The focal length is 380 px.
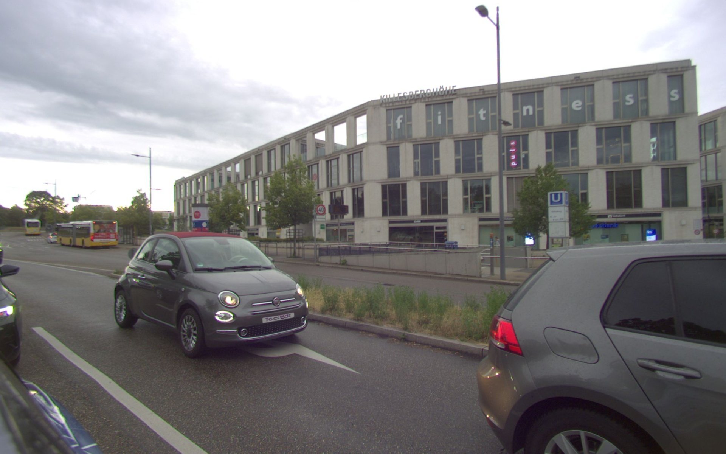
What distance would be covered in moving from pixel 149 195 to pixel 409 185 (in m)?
27.2

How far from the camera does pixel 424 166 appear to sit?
47394 mm

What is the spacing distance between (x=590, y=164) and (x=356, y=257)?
27044 millimetres

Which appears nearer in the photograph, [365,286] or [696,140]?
[365,286]

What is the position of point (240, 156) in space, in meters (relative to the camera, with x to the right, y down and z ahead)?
(-20.72, -11.91, 66.79)

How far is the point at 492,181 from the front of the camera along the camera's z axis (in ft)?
121

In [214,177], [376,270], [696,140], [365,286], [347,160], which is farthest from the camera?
[214,177]

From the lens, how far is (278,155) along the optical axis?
183 ft

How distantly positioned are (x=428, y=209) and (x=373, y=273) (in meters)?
22.9

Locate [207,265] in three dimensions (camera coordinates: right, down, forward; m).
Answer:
(-2.05, 0.52, 5.13)

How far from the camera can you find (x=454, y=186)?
38034mm

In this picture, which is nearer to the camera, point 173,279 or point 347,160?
point 173,279

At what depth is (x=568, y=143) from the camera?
116ft

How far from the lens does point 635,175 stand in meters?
34.3

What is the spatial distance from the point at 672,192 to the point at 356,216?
96.2 ft

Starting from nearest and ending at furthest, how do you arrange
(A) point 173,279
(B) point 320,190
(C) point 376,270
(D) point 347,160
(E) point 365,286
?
(A) point 173,279 → (E) point 365,286 → (C) point 376,270 → (D) point 347,160 → (B) point 320,190

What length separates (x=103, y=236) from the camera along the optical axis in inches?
1616

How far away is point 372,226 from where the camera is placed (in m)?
40.5

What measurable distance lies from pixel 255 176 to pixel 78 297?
55035 millimetres

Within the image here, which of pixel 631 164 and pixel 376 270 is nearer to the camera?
pixel 376 270

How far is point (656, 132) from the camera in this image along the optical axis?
33.1m

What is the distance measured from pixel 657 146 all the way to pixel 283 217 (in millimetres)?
36177

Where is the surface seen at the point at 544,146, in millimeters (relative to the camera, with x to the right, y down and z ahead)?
(17708, -7306, 35699)
